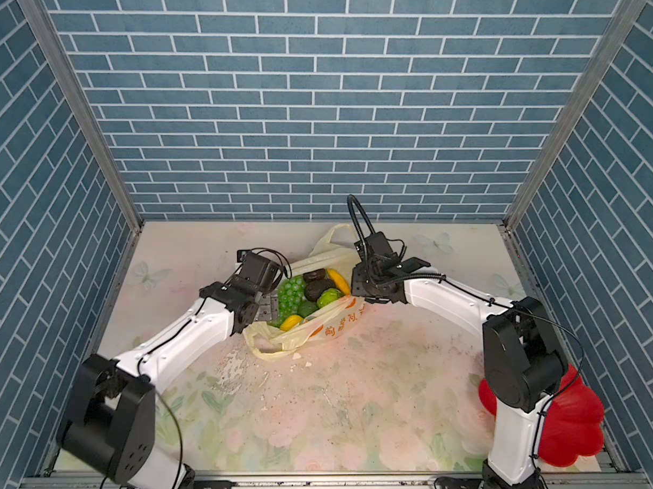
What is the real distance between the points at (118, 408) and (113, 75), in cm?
79.8
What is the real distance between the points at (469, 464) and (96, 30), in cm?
119.6
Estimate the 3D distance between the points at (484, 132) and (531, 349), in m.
0.68
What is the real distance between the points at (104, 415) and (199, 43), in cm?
76.0
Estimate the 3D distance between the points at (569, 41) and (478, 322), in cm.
72.6
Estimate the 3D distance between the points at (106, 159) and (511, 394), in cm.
107.9
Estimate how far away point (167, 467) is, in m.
0.60
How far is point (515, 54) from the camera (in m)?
0.88
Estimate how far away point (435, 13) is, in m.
0.81
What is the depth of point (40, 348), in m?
0.83
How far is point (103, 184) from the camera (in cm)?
110.0
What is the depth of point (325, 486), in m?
0.78
